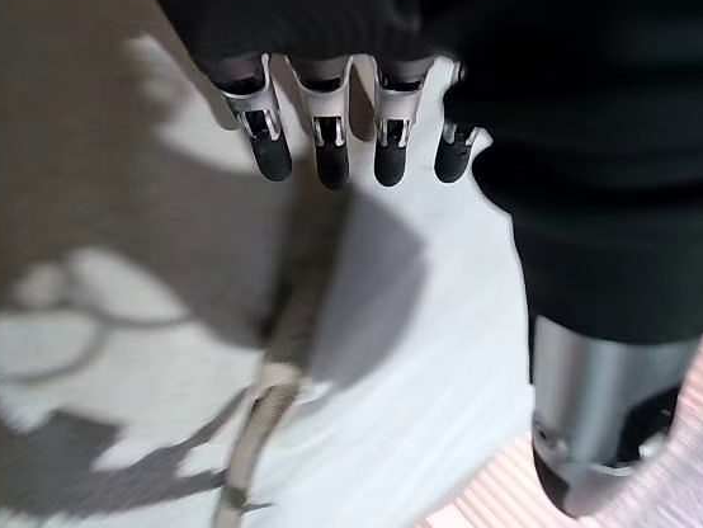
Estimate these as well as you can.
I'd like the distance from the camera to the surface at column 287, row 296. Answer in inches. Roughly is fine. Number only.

10

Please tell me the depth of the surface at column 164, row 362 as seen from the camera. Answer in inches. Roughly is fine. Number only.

9

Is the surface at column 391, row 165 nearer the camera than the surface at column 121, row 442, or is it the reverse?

surface at column 391, row 165

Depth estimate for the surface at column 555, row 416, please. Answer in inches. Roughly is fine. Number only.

3

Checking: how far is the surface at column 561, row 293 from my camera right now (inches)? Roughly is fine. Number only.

3

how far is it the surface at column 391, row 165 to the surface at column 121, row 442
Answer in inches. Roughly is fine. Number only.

9

